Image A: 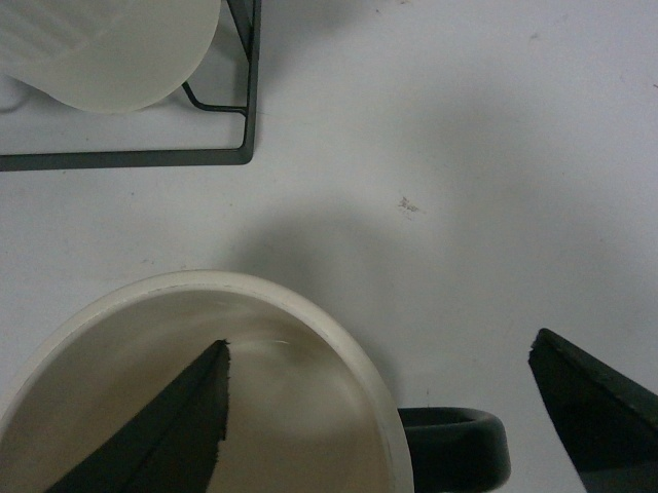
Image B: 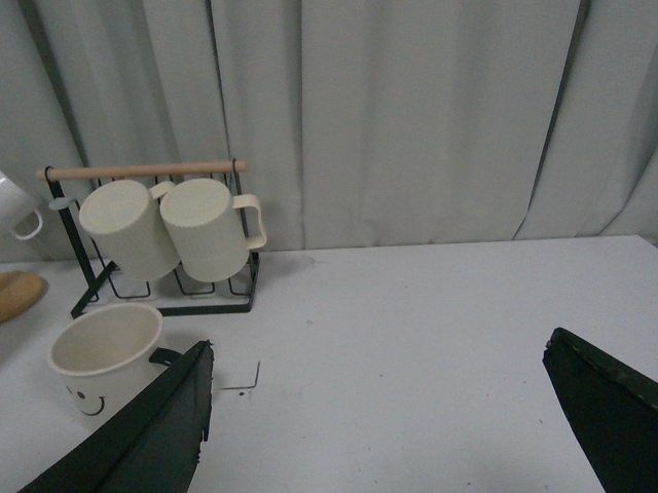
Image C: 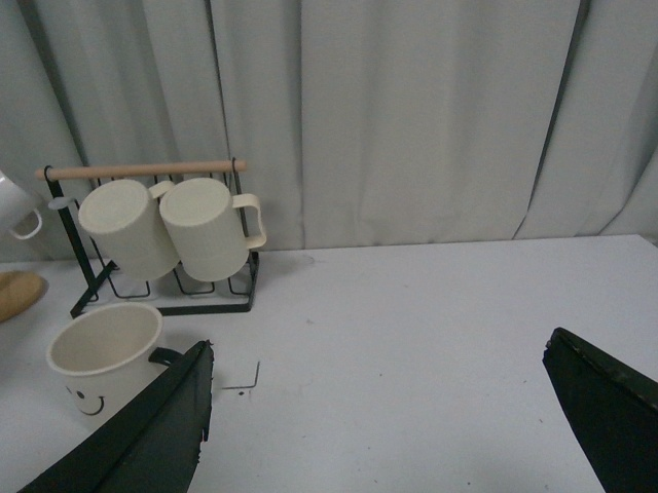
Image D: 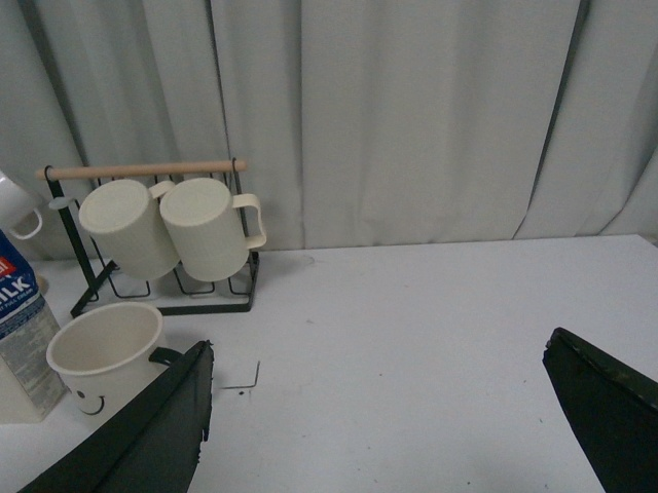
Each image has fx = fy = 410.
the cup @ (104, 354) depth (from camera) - 393 mm
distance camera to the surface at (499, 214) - 613 mm
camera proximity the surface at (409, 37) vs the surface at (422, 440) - The surface at (422, 440)
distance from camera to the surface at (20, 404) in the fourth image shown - 375 mm
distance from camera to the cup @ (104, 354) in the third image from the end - 394 mm
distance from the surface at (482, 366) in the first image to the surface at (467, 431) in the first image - 77 mm
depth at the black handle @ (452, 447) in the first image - 97 mm
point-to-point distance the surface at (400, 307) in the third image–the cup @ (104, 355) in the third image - 332 mm
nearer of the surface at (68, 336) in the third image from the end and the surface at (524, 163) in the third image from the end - The surface at (68, 336) in the third image from the end
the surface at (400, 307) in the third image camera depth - 516 mm
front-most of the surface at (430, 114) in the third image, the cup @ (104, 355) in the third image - The cup @ (104, 355) in the third image
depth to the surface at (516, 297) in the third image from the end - 529 mm
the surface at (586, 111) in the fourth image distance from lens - 517 mm
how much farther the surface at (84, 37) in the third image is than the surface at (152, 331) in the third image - 63 mm
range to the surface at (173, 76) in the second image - 474 mm
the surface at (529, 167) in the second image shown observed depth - 565 mm
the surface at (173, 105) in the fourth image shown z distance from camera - 493 mm
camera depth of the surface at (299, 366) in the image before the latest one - 436 mm
